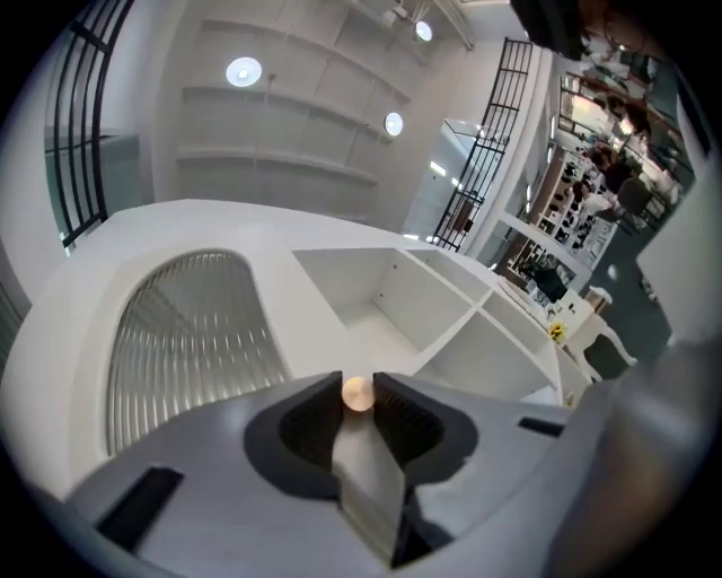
The depth of the point at (483, 150) is 3.41m.
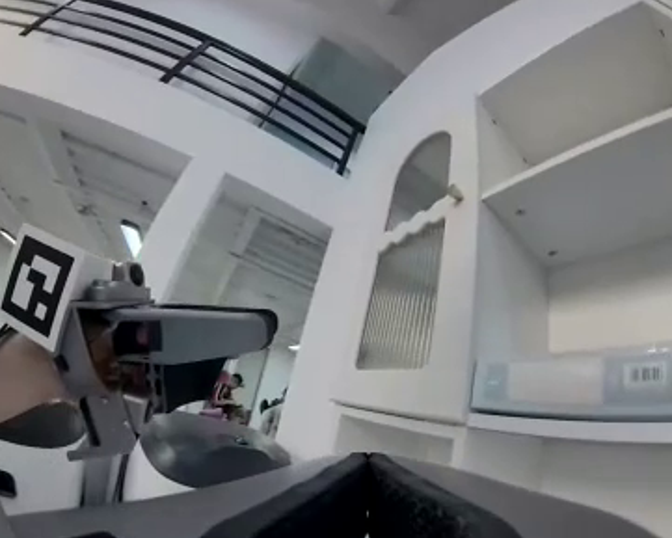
The depth of the door at (408, 283) is 0.45m.
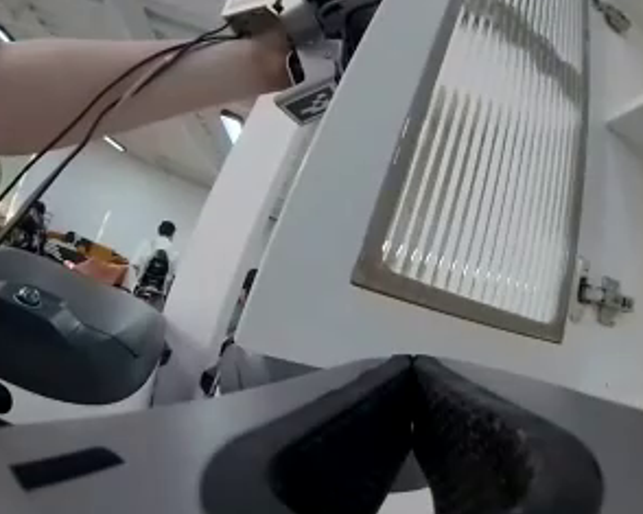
The depth of the point at (165, 197) is 5.00m.
